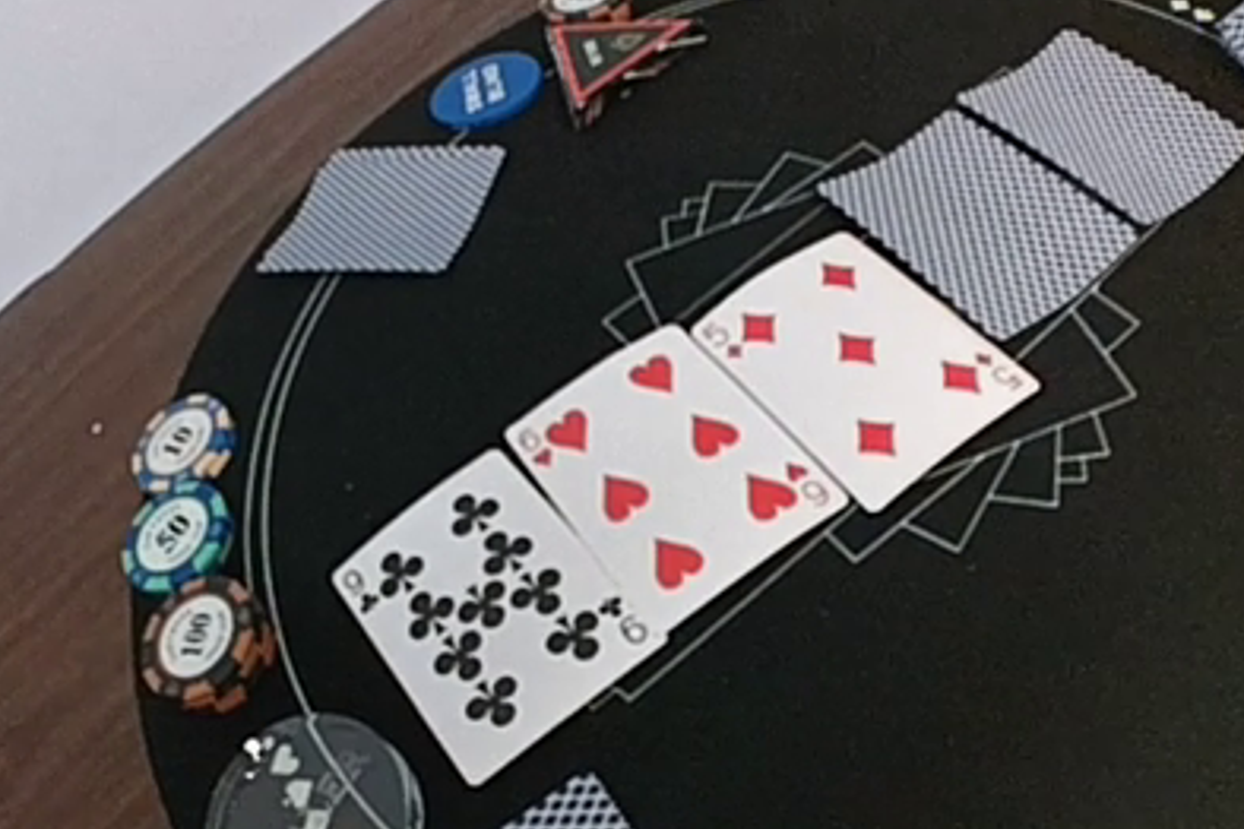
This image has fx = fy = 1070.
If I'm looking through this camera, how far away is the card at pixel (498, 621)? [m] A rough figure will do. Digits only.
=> 0.28
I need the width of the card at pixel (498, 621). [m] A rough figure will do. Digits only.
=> 0.06
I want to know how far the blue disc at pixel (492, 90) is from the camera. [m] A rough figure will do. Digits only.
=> 0.41
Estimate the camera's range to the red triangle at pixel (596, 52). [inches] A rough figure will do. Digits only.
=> 15
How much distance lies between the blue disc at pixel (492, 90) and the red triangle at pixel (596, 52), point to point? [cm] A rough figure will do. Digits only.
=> 5
